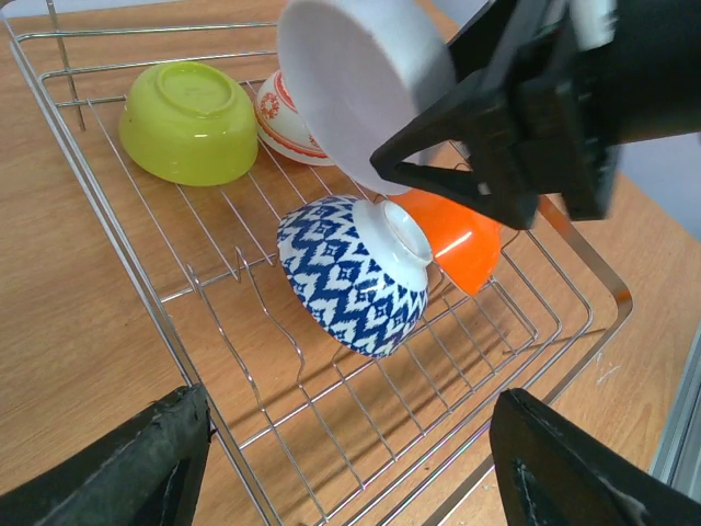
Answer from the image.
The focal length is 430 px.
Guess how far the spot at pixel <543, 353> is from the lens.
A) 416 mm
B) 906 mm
A) 416 mm
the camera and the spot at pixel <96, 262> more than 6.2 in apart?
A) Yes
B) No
A) Yes
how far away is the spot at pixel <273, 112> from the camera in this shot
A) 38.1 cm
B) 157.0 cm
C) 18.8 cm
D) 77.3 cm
A) 38.1 cm
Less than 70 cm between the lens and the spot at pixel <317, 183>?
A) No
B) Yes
B) Yes
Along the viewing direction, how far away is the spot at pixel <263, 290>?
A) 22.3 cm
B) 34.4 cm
B) 34.4 cm
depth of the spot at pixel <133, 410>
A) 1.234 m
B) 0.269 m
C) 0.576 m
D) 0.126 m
B) 0.269 m
